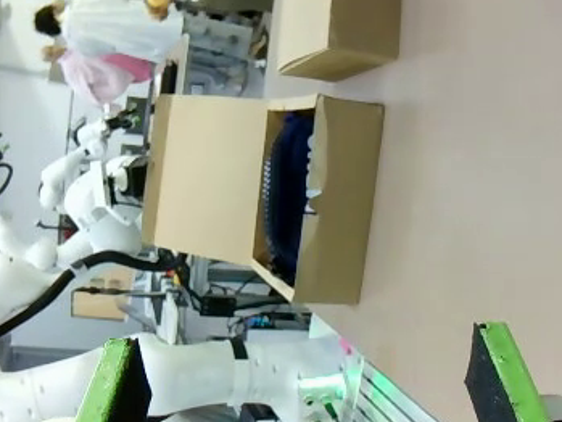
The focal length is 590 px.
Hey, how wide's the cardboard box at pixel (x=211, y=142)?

23 cm

